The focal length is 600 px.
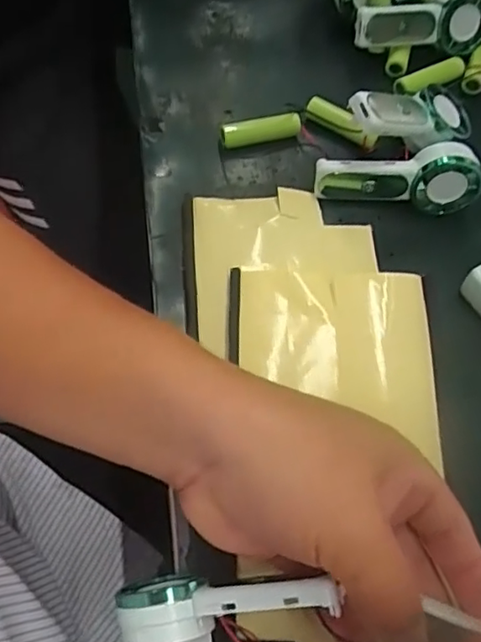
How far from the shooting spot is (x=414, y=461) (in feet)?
0.785

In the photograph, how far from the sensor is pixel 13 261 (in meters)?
0.245

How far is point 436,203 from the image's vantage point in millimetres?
356

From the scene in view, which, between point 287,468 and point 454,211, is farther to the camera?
point 454,211

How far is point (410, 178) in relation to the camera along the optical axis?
0.346m

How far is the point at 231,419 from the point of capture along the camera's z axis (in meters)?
0.213

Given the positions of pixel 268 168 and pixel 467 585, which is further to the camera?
pixel 268 168

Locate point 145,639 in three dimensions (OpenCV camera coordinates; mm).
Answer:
(-37, 122, 237)

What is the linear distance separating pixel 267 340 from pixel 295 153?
133mm

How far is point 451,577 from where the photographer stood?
259 mm

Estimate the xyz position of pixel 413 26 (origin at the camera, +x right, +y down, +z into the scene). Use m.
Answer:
(0.115, -0.197, 0.397)

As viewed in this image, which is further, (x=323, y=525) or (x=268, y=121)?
(x=268, y=121)

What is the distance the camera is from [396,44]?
0.404 m

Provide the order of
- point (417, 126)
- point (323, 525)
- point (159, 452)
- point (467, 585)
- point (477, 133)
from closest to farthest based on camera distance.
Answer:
point (323, 525) < point (159, 452) < point (467, 585) < point (417, 126) < point (477, 133)

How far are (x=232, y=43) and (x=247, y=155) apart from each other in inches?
3.78

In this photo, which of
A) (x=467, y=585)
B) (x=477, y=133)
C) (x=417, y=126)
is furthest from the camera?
(x=477, y=133)

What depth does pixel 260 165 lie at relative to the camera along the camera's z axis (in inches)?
14.54

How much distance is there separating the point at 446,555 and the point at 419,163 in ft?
0.676

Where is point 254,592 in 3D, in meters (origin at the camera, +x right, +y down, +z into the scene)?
(0.005, 0.102, 0.235)

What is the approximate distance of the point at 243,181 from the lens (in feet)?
1.213

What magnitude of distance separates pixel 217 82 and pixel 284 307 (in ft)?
0.584

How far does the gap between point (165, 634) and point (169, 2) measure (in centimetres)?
40.9
